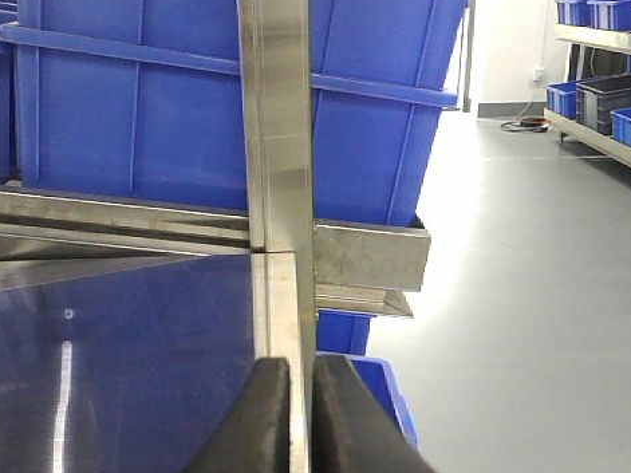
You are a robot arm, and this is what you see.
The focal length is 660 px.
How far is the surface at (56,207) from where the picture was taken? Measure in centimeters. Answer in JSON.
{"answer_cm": 68.8}
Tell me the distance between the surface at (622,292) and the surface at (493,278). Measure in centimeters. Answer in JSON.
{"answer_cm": 44.5}
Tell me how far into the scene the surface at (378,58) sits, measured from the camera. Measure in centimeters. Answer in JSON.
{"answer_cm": 70.1}
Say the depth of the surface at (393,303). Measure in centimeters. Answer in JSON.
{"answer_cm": 77.7}
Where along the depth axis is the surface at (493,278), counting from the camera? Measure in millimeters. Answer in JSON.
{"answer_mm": 2587}
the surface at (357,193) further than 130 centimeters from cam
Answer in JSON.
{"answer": false}
